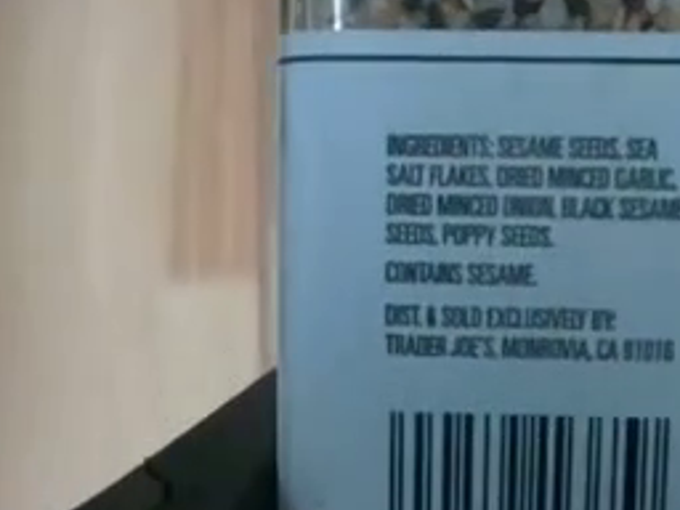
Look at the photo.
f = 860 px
* **the point at 181,418 camera distance:** 21 cm
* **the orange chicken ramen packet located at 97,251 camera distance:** Not visible
* **proximity winner the point at 596,405 vs the point at 81,139:** The point at 596,405
* **pixel of the seasoning jar:** 527,158
